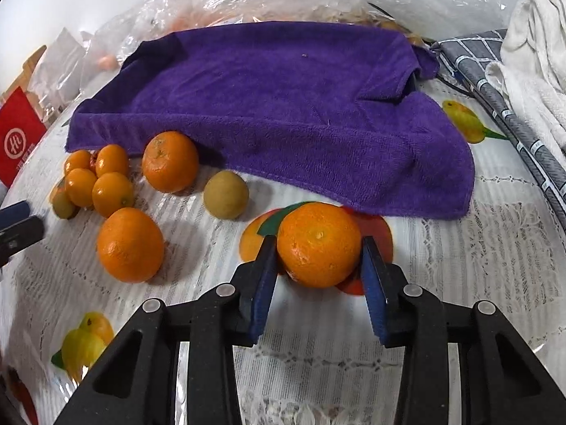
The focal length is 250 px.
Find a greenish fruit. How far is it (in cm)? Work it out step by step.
Pixel: (225, 193)
Edges: (214, 217), (238, 174)
Apparent size = √((238 − 214)² + (217 − 174)²) = 49 px
True size ≈ 2.7 cm
Distance = focal length × true size / apparent size = 250 × 2.7 / 49 = 13.8 cm
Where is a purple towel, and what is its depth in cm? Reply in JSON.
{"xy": [272, 104], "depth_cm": 20.5}
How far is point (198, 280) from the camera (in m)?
0.117
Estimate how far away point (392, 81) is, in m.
0.194
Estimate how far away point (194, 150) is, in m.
0.149
